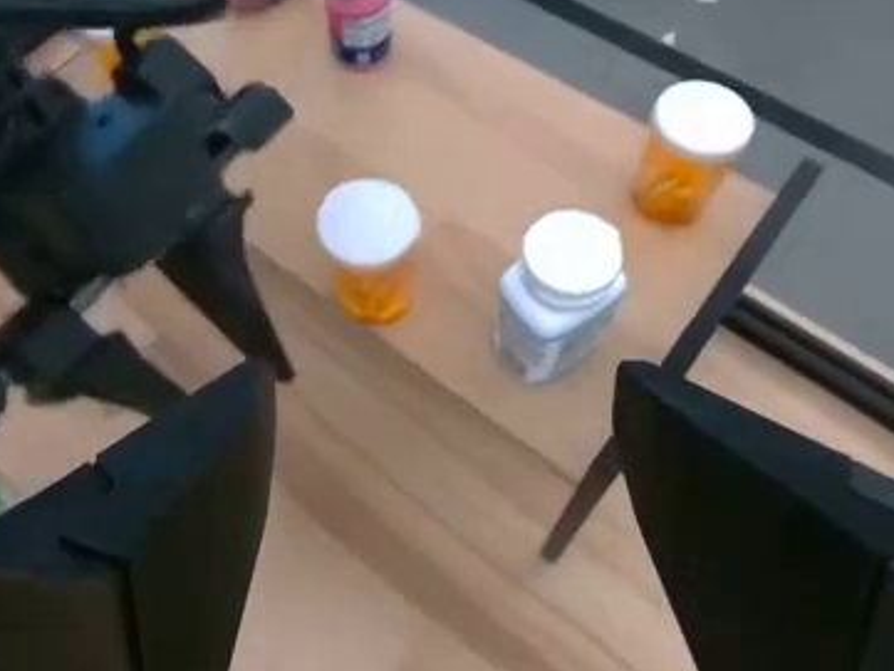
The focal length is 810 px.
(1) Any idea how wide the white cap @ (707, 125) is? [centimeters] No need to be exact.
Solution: 5 centimeters
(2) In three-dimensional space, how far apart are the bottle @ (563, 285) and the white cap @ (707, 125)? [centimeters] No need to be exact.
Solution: 12 centimeters
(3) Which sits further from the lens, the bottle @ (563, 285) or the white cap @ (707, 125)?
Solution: the white cap
